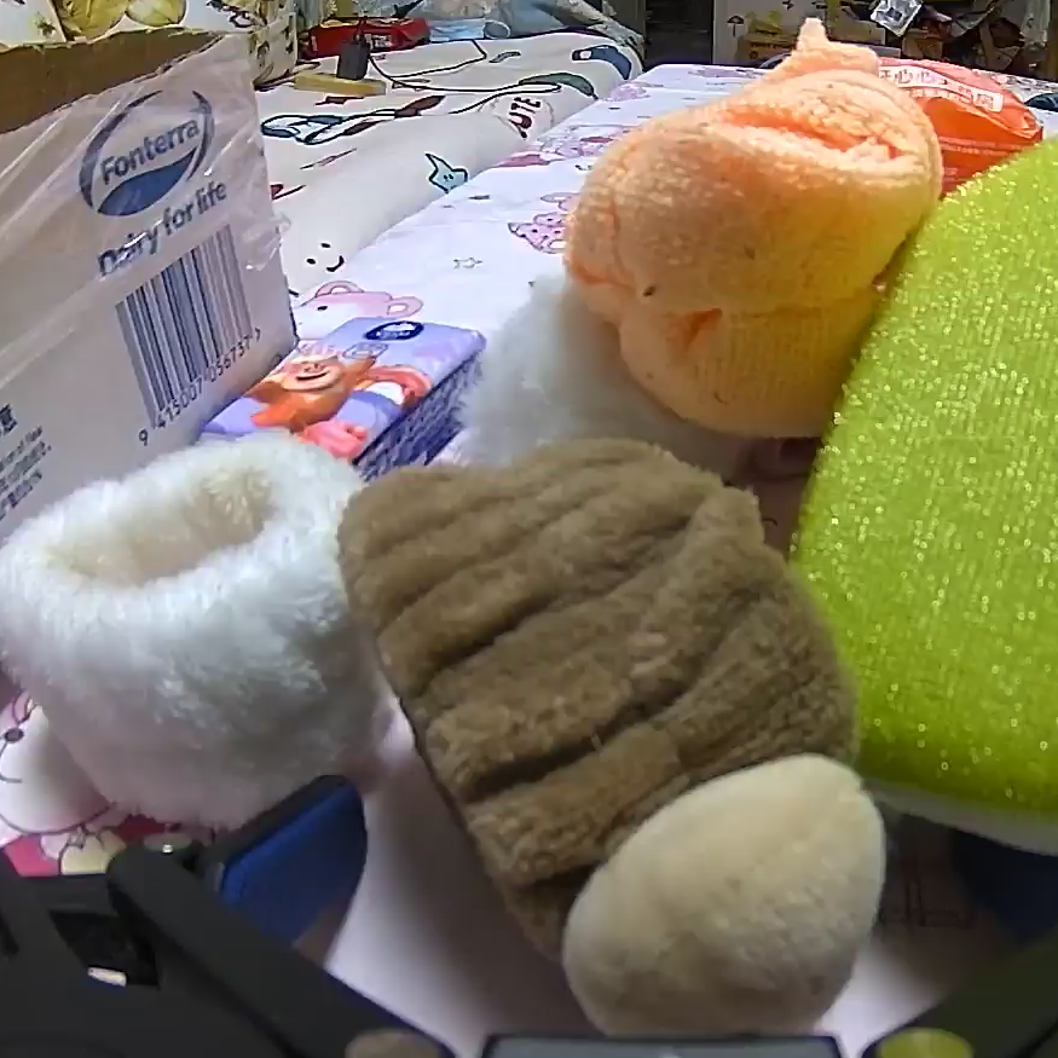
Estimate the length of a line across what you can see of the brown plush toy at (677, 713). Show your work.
Physical size ≈ 4.3 cm
Opposite edges: (460, 819), (829, 639)
Size in pixels = sqrt((829 - 460)^2 + (819 - 639)^2) = 411 px
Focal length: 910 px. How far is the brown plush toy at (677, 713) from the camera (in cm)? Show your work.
Distance from the camera = focal length * physical size / size in pixels = 910 * 4.3 / 411 = 9.5 cm
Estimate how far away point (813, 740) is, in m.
0.093
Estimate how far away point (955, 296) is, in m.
0.124
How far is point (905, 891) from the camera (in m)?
0.127
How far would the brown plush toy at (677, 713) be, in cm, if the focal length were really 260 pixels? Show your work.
Distance from the camera = focal length * physical size / size in pixels = 260 * 4.3 / 411 = 2.7 cm
